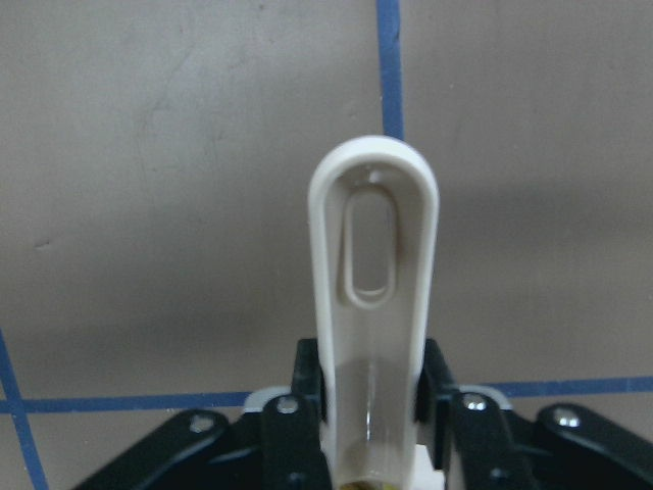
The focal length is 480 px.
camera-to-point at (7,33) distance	23.2 cm
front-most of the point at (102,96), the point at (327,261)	the point at (327,261)
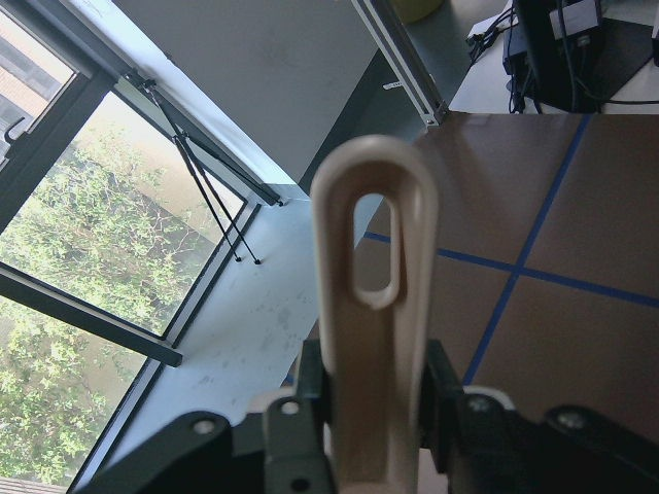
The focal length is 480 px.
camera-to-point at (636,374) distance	44.4 cm
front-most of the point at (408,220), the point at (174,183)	the point at (408,220)
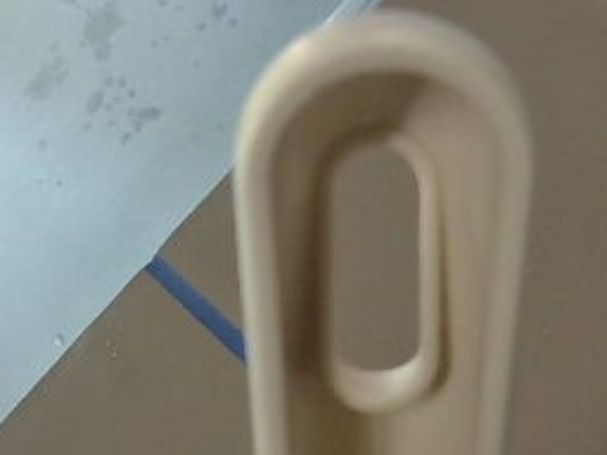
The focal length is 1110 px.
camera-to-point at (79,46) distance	164.5 cm
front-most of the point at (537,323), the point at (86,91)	the point at (537,323)
